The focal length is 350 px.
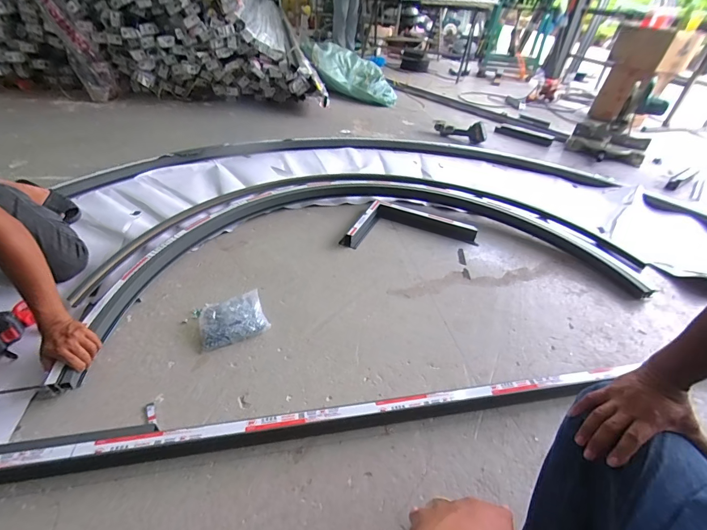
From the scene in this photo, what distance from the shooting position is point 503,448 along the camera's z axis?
801 millimetres

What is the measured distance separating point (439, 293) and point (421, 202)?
60.7 centimetres

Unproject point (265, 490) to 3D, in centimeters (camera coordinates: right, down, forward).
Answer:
(-17.4, 44.7, 70.0)

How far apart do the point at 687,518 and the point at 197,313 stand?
3.466 feet

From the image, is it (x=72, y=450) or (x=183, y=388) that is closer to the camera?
(x=72, y=450)

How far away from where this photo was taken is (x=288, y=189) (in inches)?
59.61

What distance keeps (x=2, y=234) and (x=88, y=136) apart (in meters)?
1.64

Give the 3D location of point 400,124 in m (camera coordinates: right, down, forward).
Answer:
(0.353, -1.064, 2.678)

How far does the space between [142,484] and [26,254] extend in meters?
0.59

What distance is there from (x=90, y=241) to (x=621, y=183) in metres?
2.56

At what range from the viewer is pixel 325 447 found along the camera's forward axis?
0.78 meters

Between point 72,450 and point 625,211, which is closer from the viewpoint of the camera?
point 72,450

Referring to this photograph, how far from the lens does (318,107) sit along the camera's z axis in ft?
8.61

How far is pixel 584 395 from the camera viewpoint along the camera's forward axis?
58.8 cm

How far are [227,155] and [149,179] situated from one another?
17.43 inches

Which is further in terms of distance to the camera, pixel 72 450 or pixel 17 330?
pixel 17 330

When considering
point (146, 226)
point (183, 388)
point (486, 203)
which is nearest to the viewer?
point (183, 388)

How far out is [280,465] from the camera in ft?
2.43

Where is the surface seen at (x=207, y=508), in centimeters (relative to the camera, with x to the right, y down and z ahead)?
(-27.8, 46.4, 67.2)

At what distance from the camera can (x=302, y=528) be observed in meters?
0.66

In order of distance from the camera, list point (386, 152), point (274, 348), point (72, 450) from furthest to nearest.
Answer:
point (386, 152) > point (274, 348) > point (72, 450)

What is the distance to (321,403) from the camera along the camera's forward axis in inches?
33.76

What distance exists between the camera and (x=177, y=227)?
1353mm
